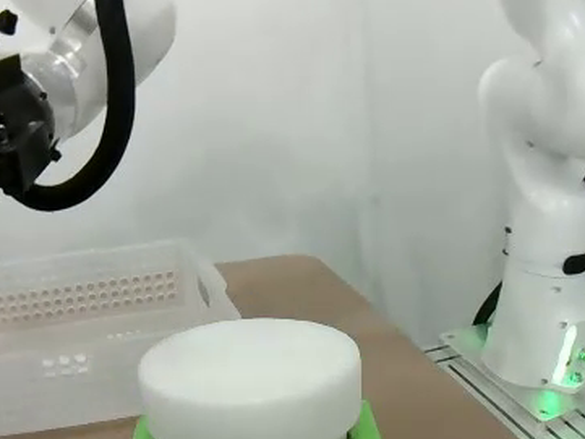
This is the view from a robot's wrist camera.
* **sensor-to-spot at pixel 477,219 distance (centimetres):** 179.7
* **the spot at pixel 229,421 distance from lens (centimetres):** 10.8
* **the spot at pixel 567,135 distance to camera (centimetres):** 64.9
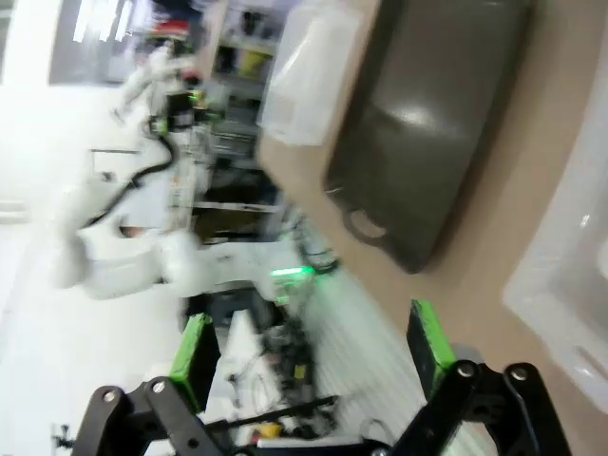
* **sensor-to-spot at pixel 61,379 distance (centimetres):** 229.5
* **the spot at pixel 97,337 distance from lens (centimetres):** 279.8
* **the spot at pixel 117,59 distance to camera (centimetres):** 432.9
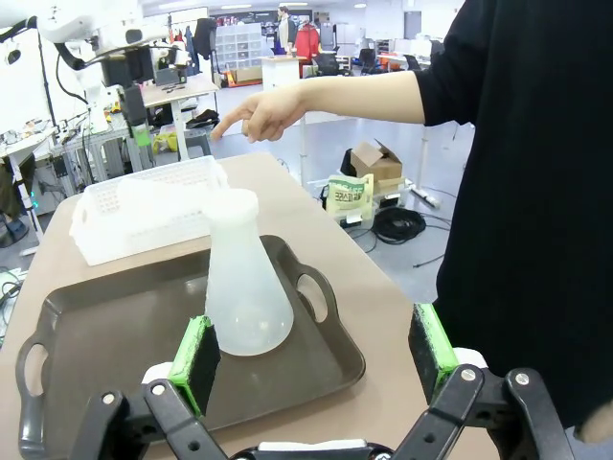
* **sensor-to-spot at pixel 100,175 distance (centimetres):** 216.8
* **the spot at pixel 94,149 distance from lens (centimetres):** 203.1
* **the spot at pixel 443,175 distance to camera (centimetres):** 288.0
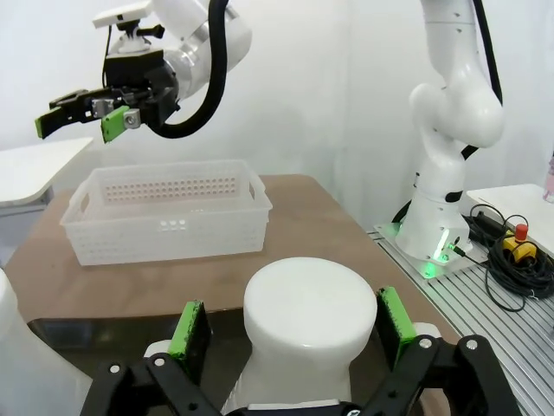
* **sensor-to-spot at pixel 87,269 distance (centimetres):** 36.5
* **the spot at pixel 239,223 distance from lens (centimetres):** 40.2
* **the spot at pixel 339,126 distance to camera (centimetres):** 156.0
